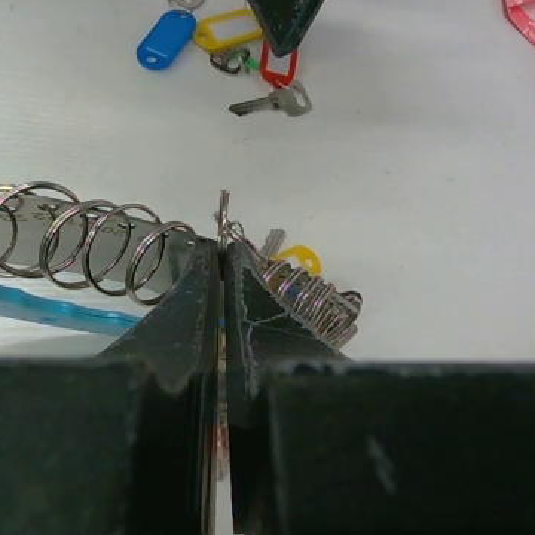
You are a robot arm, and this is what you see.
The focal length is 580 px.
> Before I do anything, I need to know how wide the blue-tagged key @ (170, 36) is. Report lengths in millimetres.
21
